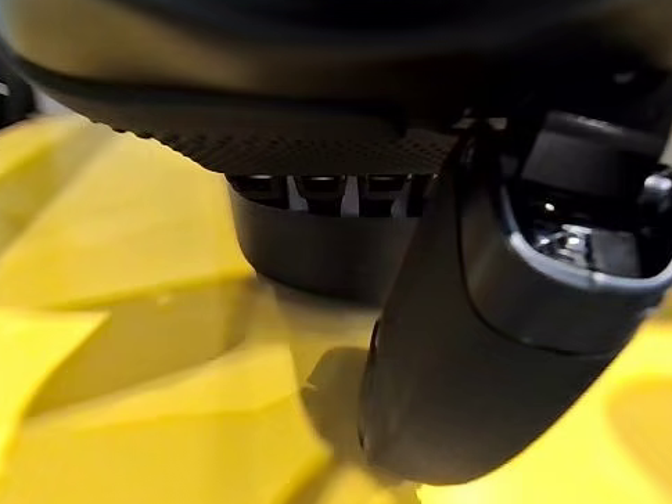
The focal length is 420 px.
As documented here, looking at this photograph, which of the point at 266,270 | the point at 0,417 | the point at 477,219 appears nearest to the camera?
the point at 477,219

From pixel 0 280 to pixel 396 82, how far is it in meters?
0.168

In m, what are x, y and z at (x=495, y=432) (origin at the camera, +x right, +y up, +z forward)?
(0.026, -0.030, 0.068)

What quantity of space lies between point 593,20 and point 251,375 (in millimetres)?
106

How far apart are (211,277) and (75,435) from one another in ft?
0.202

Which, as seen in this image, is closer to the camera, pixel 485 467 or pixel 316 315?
pixel 485 467

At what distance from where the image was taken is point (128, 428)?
0.351 ft

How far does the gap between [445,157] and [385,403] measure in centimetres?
4.5

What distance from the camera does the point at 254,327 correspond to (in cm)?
12.9

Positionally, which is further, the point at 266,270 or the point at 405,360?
the point at 266,270

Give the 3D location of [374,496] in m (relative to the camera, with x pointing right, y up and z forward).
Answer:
(0.009, -0.056, 0.096)

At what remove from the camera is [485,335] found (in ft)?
0.187

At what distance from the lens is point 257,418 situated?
4.29 inches

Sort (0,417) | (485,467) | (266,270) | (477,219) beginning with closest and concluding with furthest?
1. (477,219)
2. (485,467)
3. (0,417)
4. (266,270)

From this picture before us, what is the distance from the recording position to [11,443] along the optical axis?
103mm

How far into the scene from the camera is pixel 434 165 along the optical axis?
0.077 m

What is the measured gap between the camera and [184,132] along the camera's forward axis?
63 millimetres

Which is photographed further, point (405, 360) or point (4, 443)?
point (4, 443)

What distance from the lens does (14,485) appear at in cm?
9.4

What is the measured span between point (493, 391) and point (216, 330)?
0.291 ft

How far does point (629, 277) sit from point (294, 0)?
2.00 inches

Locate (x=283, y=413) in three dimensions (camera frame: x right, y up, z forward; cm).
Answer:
(-1.4, -4.2, 11.0)

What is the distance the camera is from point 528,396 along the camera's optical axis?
2.42 inches
